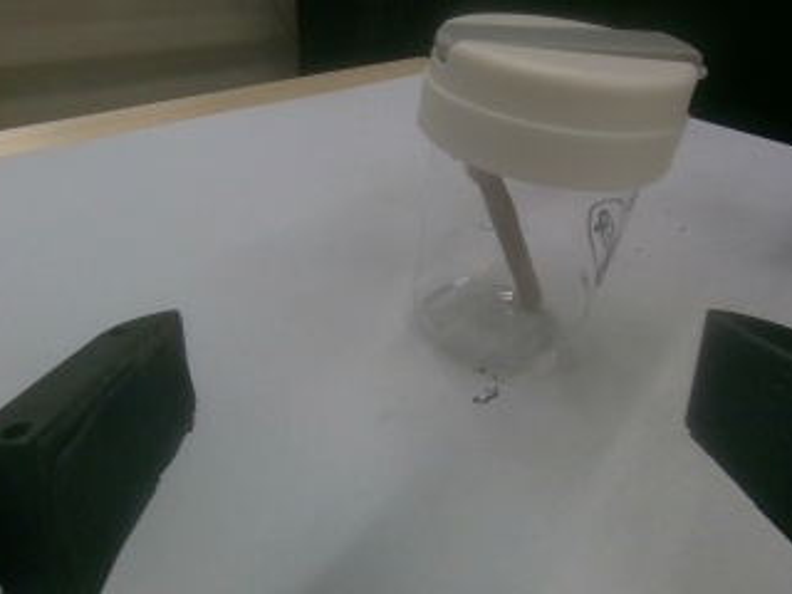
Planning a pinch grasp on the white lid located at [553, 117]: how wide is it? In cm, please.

Best guess: 3.6 centimetres.

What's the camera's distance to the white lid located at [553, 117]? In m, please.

Roughly 0.141 metres from the viewpoint.

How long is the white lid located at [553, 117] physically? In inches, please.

3.0 inches, roughly.

